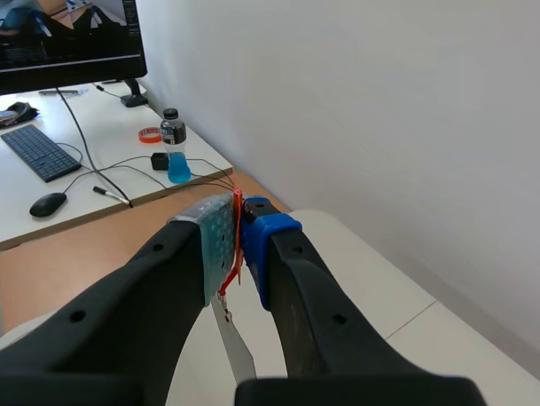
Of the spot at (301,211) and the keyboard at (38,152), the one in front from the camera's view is the spot at (301,211).
